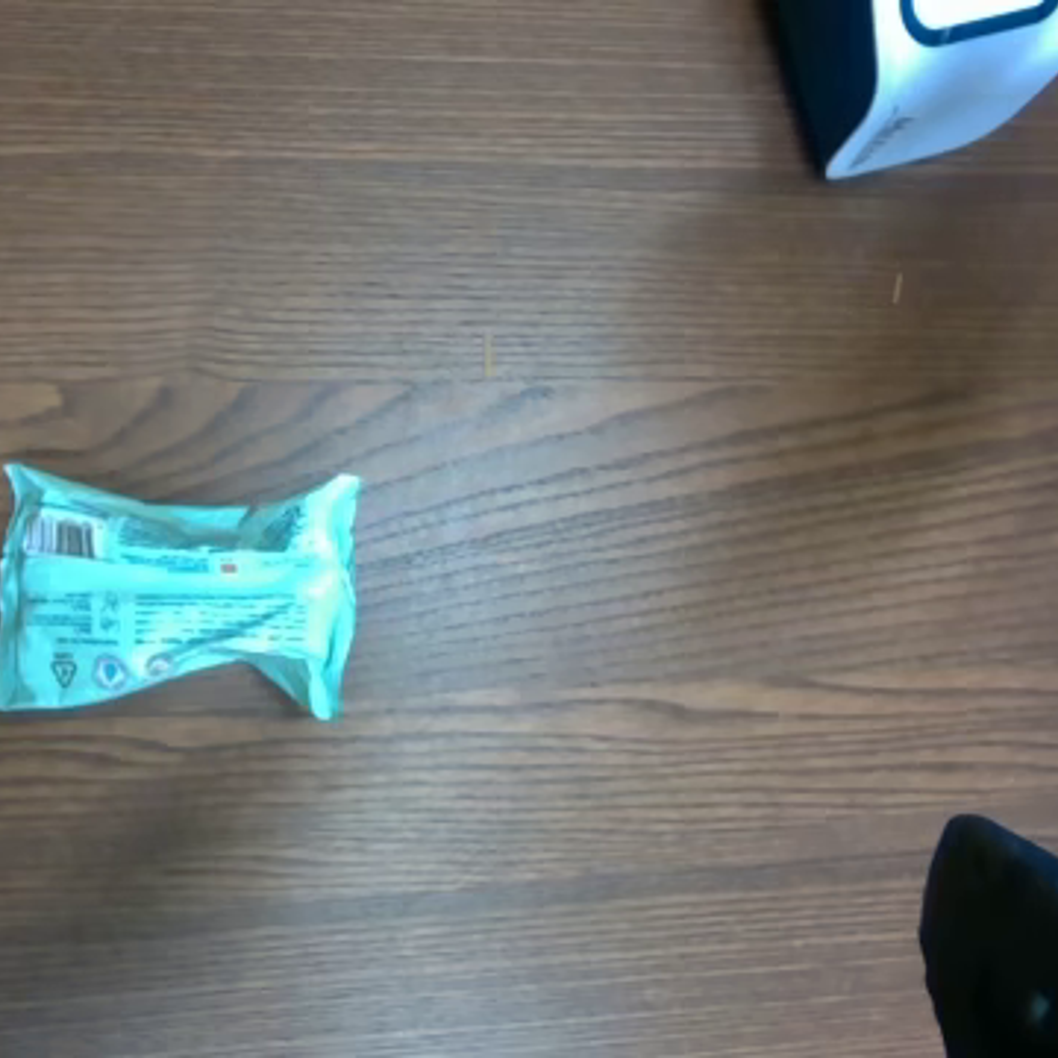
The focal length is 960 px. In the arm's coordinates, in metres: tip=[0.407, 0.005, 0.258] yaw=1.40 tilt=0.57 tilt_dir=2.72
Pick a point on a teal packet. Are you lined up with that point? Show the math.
Teal packet: pixel (151, 592)
Going straight down, the gripper lands at: (293, 695)
Error right in the picture ≈ -0.049 m
Error up in the picture ≈ 0.035 m
Picture right, in the arm's axes = (cos(yaw), sin(yaw)) = (cos(1.40), sin(1.40)) = (0.170, 0.985)
Picture up, in the arm's axes = (-sin(yaw), cos(yaw)) = (-0.985, 0.170)
Move = error right × picture right + error up × picture up = -0.049 × (0.170, 0.985) + 0.035 × (-0.985, 0.170) = (-0.043, -0.042) m
Goal = tip + move = (0.407, 0.005) + (-0.043, -0.042) = (0.364, -0.037) m
Distance to move = √((-0.043)² + (-0.042)²) = 0.060 m
Lined up (within 0.02 m)? 0.060 ≥ 0.02, so no
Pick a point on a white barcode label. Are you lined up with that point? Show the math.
White barcode label: pixel (60, 533)
Going straight down, the gripper lands at: (293, 695)
Error right in the picture ≈ -0.079 m
Error up in the picture ≈ 0.054 m
Picture right, in the arm's axes = (cos(yaw), sin(yaw)) = (cos(1.40), sin(1.40)) = (0.170, 0.985)
Picture up, in the arm's axes = (-sin(yaw), cos(yaw)) = (-0.985, 0.170)
Move = error right × picture right + error up × picture up = -0.079 × (0.170, 0.985) + 0.054 × (-0.985, 0.170) = (-0.067, -0.069) m
Goal = tip + move = (0.407, 0.005) + (-0.067, -0.069) = (0.340, -0.064) m
Distance to move = √((-0.067)² + (-0.069)²) = 0.096 m
Lined up (within 0.02 m)? 0.096 ≥ 0.02, so no
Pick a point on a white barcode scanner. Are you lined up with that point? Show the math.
White barcode scanner: pixel (915, 72)
Going straight down, the gripper lands at: (293, 695)
Error right in the picture ≈ 0.219 m
Error up in the picture ≈ 0.230 m
Picture right, in the arm's axes = (cos(yaw), sin(yaw)) = (cos(1.40), sin(1.40)) = (0.170, 0.985)
Picture up, in the arm's axes = (-sin(yaw), cos(yaw)) = (-0.985, 0.170)
Move = error right × picture right + error up × picture up = 0.219 × (0.170, 0.985) + 0.230 × (-0.985, 0.170) = (-0.189, 0.255) m
Goal = tip + move = (0.407, 0.005) + (-0.189, 0.255) = (0.218, 0.260) m
Distance to move = √((-0.189)² + 0.255²) = 0.317 m
Lined up (within 0.02 m)? 0.317 ≥ 0.02, so no
